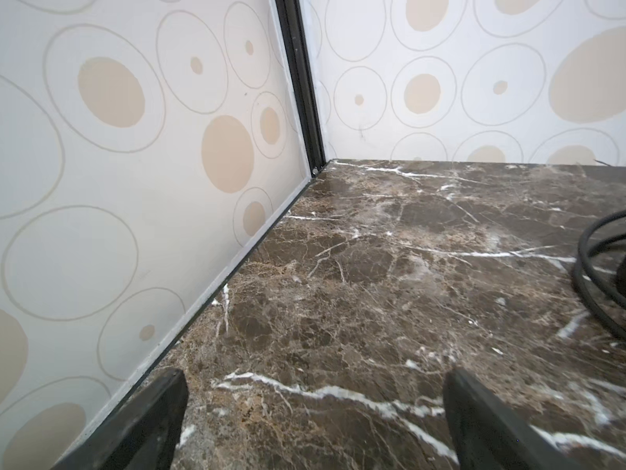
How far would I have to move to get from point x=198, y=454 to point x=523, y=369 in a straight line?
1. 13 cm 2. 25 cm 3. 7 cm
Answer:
2. 25 cm
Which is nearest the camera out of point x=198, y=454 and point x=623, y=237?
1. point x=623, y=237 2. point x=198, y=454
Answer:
2. point x=198, y=454
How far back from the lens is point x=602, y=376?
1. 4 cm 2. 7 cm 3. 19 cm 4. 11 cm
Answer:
3. 19 cm
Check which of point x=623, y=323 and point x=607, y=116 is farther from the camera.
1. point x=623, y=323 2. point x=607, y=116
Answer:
2. point x=607, y=116
